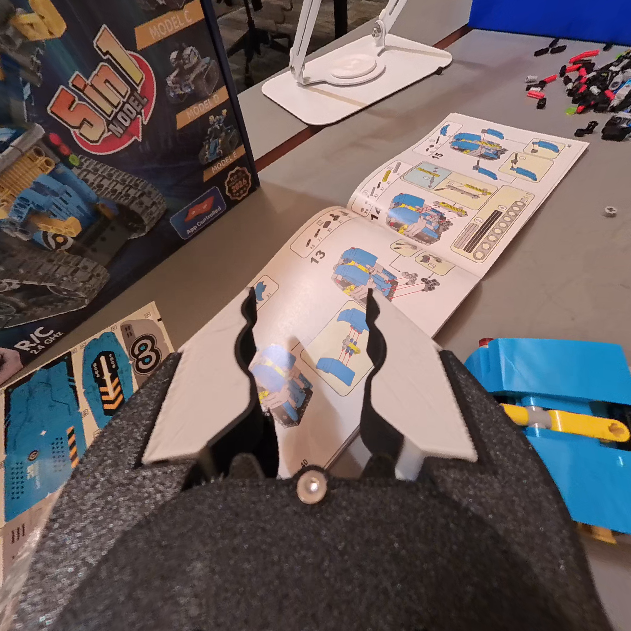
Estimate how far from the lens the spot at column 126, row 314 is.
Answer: Somewhere near 219 millimeters.
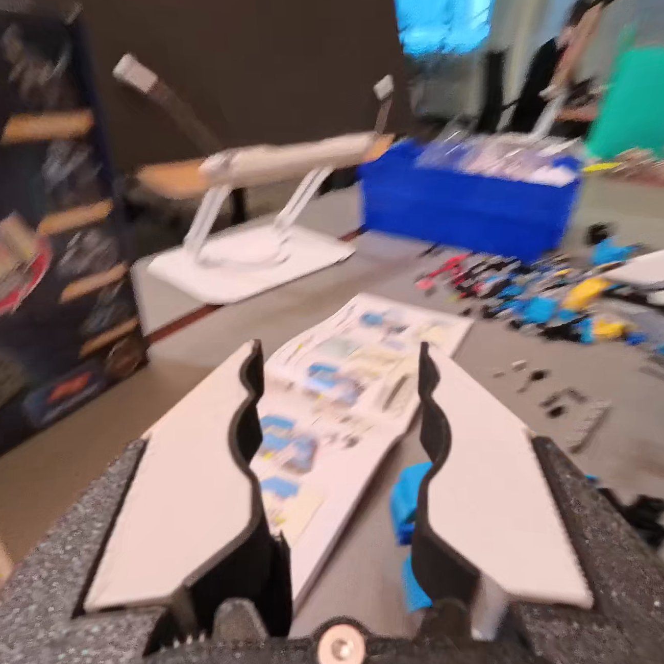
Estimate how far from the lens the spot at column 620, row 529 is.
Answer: Somewhere near 66 millimeters.
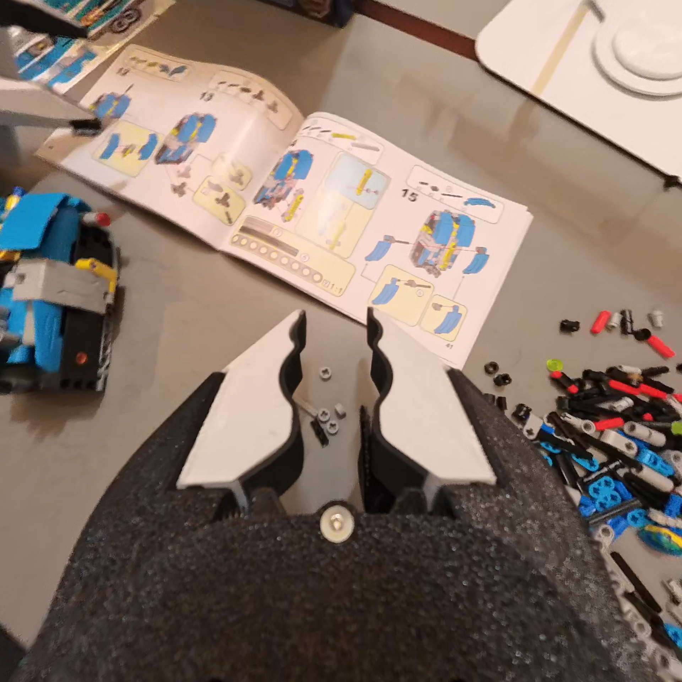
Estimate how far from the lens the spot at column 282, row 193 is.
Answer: Somewhere near 201 millimeters.
